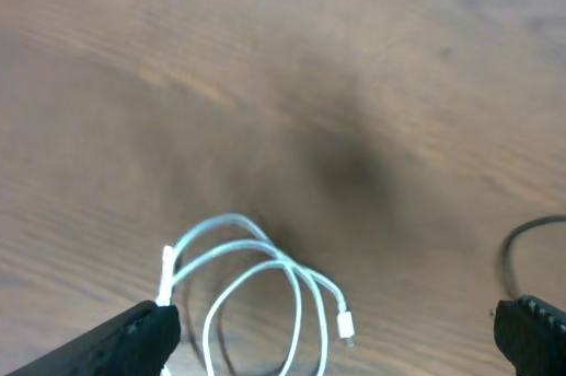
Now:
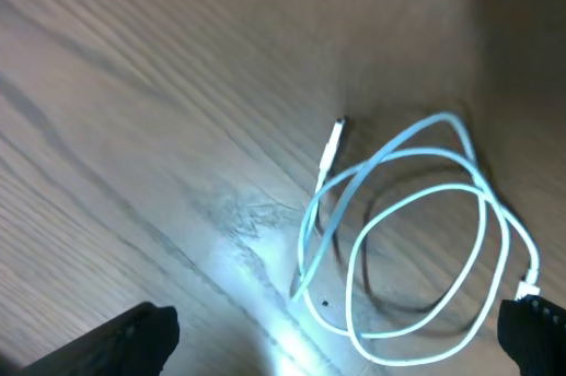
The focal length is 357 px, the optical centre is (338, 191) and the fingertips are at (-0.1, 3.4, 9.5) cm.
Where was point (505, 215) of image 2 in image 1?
[309, 272]
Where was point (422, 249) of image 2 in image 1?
[261, 321]
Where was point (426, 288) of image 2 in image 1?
[274, 351]
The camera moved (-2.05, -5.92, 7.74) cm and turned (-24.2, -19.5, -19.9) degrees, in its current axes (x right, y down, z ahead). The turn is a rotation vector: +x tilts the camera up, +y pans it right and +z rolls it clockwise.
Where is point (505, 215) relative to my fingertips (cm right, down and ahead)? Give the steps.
In image 1: (309, 272)
Lens distortion: small
Without the rotation = (309, 272) rotated by (24.2, 19.5, 19.9) degrees = (432, 127)
Disparity in y = 127 − 215 = -88 px
Pixels from centre = 127 − 191 = -64 px
Depth = (focal length × move down − pixels from centre × move ahead) ÷ disparity = (357 × (-5.92) − (-64) × 7.74) ÷ (-88) = (-2113.44 − (-495.36)) ÷ (-88) = -1618.08 ÷ (-88) = 18.4 cm
Right of the camera = (x − centre x) × depth ÷ focal length = (505 − 338) × 18.4 ÷ 357 = 8.6 cm
Down from the camera = (y − centre y) × depth ÷ focal length = (215 − 191) × 18.4 ÷ 357 = 1.2 cm
From the fingertips = (right, down, depth) − fingertips = (8.6, 1.2, 18.4) − (-0.1, 3.4, 9.5) = (8.7, -2.2, 8.9) cm
If I closed now, would that point be between the fingertips? no
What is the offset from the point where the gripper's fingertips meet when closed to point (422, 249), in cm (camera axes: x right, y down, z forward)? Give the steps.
In image 1: (261, 321)
Lens distortion: small
Without the rotation = (261, 321) rotated by (24.2, 19.5, 19.9) degrees = (373, 154)
Disparity in y = 154 − 249 = -95 px
Pixels from centre = 154 − 191 = -37 px
Depth = (focal length × move down − pixels from centre × move ahead) ÷ disparity = (357 × (-5.92) − (-37) × 7.74) ÷ (-95) = (-2113.44 − (-286.38)) ÷ (-95) = -1827.06 ÷ (-95) = 19.2 cm
Right of the camera = (x − centre x) × depth ÷ focal length = (422 − 338) × 19.2 ÷ 357 = 4.5 cm
Down from the camera = (y − centre y) × depth ÷ focal length = (249 − 191) × 19.2 ÷ 357 = 3.1 cm
From the fingertips = (right, down, depth) − fingertips = (4.5, 3.1, 19.2) − (-0.1, 3.4, 9.5) = (4.6, -0.3, 9.7) cm
If I closed now, would that point be between the fingertips? no
